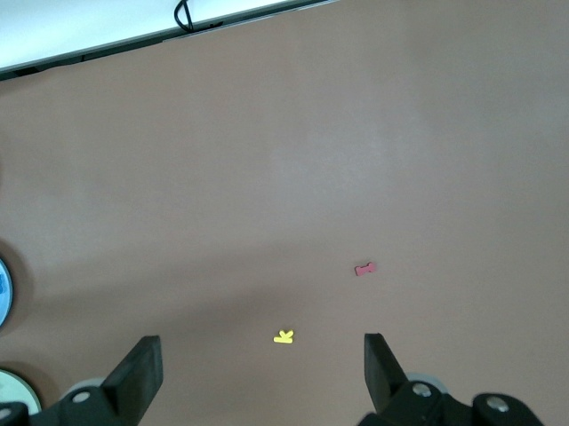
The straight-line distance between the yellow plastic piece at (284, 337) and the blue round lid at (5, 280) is 50.8 centimeters.
